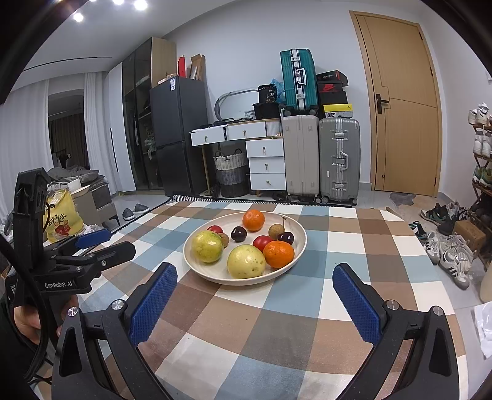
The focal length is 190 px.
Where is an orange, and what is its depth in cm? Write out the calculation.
Position in the image: (279, 253)
Opposite edges: (265, 259), (292, 246)
Size in the image = sqrt((292 - 265)^2 + (259 - 246)^2) = 30 px
Real size: about 3.8 cm
Depth = focal length * real size / size in the image = 190 * 3.8 / 30 = 24.1 cm
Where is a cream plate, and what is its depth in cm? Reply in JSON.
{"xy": [216, 271], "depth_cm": 26.3}
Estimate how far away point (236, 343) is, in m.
0.16
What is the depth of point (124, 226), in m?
1.56
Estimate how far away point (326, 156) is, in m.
1.41
